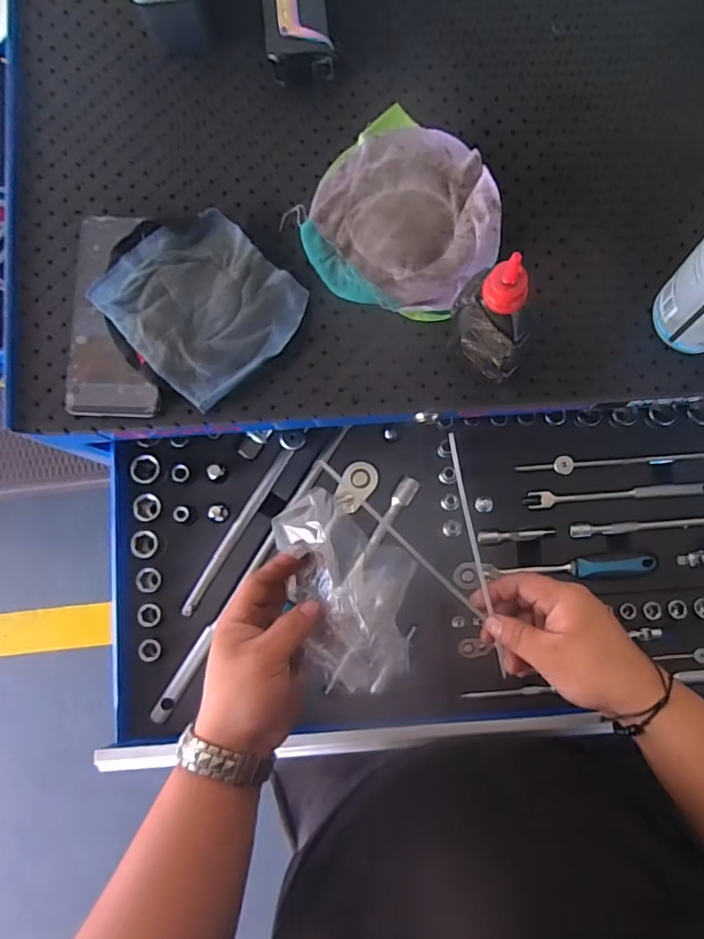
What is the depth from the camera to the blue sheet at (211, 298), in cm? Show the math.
Edge pixels: (126, 244), (257, 368)
True span parallel to the image plane ~ 14.5 cm
Span in pixels = sqrt((257 - 126)**2 + (368 - 244)**2) = 180 px
Focal length ~ 530 px
Distance from the camera = focal length * true span / span in pixels = 530 * 14.5 / 180 = 42.7 cm
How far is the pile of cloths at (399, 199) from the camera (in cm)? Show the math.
Edge pixels: (451, 134), (354, 303)
True span parallel to the image plane ~ 15.8 cm
Span in pixels = sqrt((451 - 354)**2 + (303 - 134)**2) = 195 px
Distance from the camera = focal length * true span / span in pixels = 530 * 15.8 / 195 = 42.9 cm
